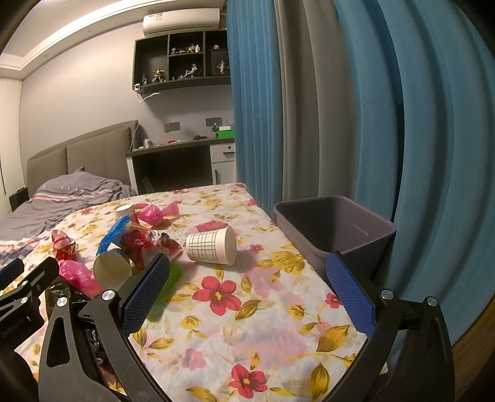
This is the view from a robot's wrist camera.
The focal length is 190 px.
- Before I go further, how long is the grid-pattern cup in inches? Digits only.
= 3.5
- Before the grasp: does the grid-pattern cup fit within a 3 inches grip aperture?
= Yes.
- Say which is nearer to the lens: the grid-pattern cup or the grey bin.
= grid-pattern cup
